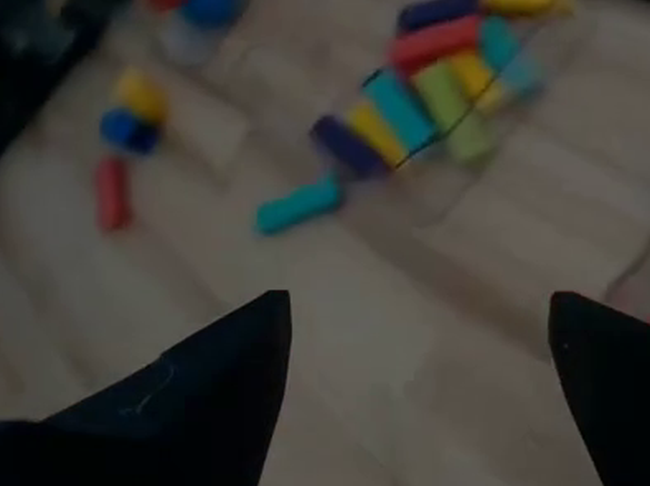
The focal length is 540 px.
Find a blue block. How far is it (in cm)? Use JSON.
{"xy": [429, 12], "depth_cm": 44.0}
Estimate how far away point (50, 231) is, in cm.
56.2
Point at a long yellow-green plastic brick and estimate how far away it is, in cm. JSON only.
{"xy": [459, 119], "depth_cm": 39.2}
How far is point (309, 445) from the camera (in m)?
0.377
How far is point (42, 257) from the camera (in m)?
0.552
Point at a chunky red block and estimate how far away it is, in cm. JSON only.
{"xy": [111, 175], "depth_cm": 53.6}
